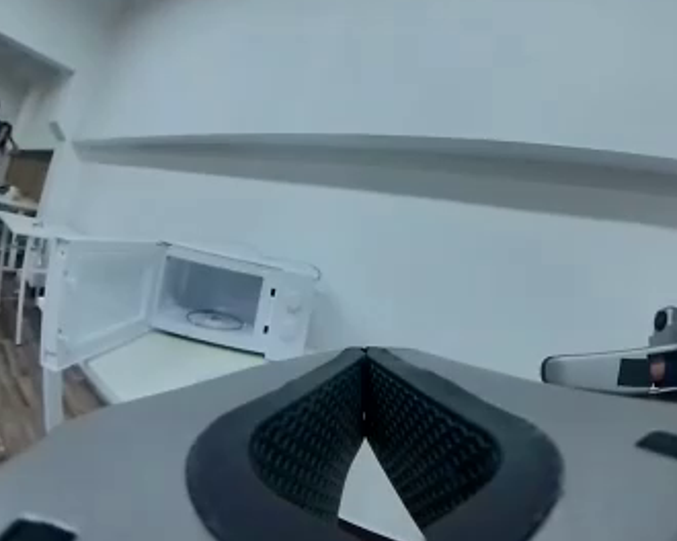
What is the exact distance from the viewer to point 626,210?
27.56 inches

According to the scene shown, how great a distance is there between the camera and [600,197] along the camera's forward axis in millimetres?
736

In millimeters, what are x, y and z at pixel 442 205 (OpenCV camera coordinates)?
(340, -205, 963)

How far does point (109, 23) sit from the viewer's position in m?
2.127

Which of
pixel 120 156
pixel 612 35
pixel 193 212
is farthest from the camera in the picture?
pixel 120 156

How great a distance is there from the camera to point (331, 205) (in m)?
1.151

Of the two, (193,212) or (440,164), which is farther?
(193,212)

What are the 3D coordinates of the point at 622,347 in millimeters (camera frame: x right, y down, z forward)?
(815, 272, 718)

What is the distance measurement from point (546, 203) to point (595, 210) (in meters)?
0.156

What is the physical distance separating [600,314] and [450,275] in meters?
0.473

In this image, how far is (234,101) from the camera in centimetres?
120.9

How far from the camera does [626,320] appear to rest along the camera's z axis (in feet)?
2.337

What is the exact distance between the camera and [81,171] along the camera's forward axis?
235.2 centimetres

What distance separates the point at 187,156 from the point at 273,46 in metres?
0.801

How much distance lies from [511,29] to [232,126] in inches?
45.09

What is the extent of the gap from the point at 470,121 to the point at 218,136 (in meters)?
1.095

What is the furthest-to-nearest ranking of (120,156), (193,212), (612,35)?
1. (120,156)
2. (193,212)
3. (612,35)

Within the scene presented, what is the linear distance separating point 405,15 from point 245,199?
3.365ft

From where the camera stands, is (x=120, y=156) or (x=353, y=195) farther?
(x=120, y=156)

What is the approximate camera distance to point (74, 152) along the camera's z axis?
7.736 ft

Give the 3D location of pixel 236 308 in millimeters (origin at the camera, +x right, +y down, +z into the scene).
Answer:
(-358, 141, 1101)

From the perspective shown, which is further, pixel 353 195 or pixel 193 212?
pixel 193 212

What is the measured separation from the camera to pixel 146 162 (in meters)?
1.785
